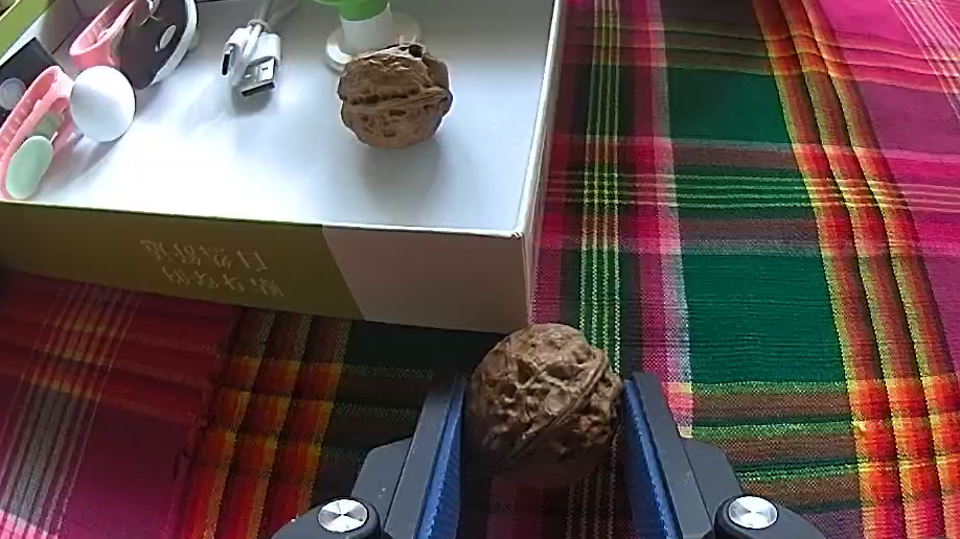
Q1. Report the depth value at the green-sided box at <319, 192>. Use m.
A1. About 0.17m.

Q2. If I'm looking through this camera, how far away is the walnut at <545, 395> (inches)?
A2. I'd say 4in.

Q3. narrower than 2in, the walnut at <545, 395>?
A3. yes

